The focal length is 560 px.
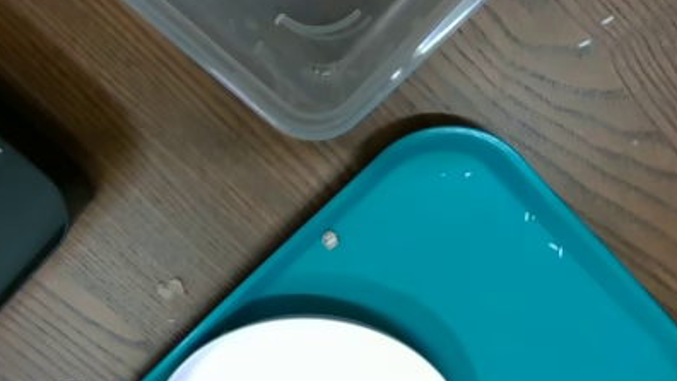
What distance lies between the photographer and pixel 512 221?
0.293m

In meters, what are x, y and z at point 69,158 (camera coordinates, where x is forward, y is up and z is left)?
(0.293, 0.016, 0.139)

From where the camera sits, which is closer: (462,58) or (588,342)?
(462,58)

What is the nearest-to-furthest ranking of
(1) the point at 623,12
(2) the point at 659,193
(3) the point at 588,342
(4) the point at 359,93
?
(4) the point at 359,93, (1) the point at 623,12, (2) the point at 659,193, (3) the point at 588,342

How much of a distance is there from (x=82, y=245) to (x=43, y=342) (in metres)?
0.069

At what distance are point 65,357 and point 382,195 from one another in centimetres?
20.9

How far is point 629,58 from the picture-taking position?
0.890 feet

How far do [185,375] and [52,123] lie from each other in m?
0.151

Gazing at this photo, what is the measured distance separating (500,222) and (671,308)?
11.9cm

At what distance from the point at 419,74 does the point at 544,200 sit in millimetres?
91

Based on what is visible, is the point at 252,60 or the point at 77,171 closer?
the point at 252,60

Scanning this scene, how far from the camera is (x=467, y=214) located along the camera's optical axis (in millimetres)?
292

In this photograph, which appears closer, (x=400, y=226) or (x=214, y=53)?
(x=214, y=53)

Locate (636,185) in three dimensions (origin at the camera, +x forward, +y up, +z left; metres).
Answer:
(0.289, 0.003, -0.159)

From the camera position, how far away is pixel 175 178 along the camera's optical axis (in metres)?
0.294

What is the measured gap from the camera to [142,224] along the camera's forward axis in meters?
0.302

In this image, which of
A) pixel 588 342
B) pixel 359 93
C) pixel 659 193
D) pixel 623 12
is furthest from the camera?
pixel 588 342

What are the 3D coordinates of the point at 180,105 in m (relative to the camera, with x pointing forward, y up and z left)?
(0.284, 0.042, 0.079)

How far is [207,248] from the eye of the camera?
0.999 ft

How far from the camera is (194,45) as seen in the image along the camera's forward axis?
6.99 inches

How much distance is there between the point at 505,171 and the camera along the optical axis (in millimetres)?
282

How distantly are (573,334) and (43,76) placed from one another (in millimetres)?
315

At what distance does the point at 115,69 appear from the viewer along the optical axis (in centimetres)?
28.0
